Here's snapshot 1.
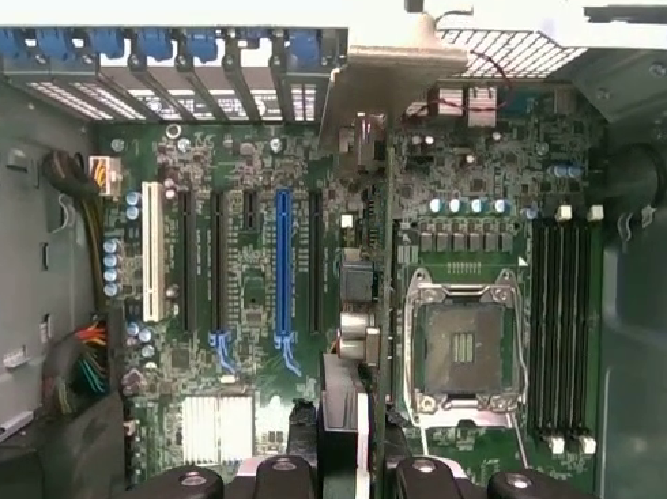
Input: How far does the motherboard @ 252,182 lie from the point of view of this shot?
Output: 34.0 centimetres
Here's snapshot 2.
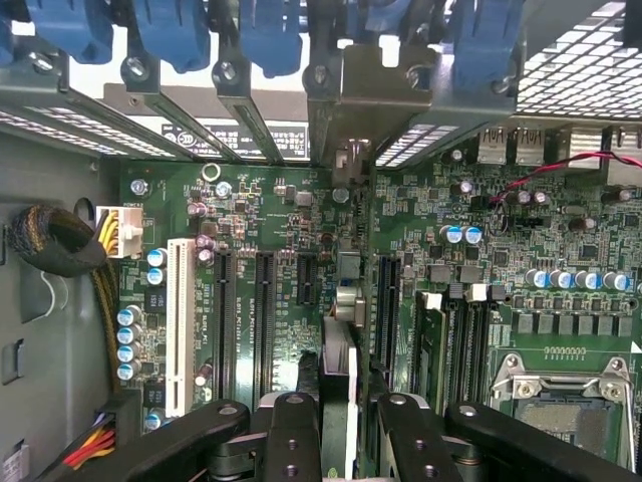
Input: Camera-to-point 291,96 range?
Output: 9.4 centimetres
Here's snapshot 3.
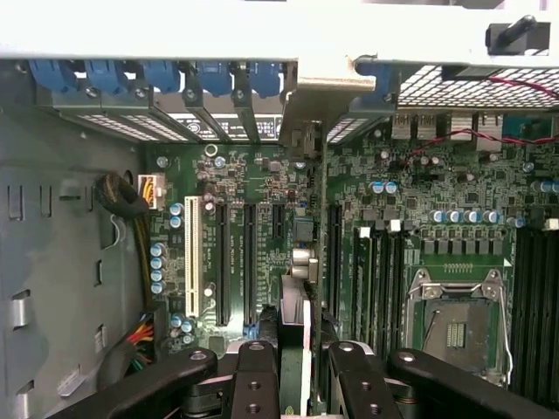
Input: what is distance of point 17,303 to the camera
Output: 13.2 centimetres
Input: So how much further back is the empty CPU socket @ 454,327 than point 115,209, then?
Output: 7.0 centimetres
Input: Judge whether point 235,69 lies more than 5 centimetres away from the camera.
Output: yes
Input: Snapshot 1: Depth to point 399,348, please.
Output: 34.5 centimetres
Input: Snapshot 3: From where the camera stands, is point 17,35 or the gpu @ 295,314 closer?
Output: point 17,35
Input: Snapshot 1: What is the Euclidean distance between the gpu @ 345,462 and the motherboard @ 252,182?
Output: 24.2 centimetres
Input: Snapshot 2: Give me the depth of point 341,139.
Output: 12.8 centimetres
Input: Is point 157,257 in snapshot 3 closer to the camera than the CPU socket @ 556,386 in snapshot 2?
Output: no
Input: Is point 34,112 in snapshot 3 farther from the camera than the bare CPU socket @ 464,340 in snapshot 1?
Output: no
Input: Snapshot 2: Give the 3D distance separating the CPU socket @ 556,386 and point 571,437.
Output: 2.9 centimetres
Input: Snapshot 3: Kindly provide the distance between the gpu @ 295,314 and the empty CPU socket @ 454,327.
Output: 18.9 centimetres
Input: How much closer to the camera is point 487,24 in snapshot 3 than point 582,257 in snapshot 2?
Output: 10.0 centimetres
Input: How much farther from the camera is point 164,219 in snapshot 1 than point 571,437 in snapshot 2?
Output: 13.1 centimetres
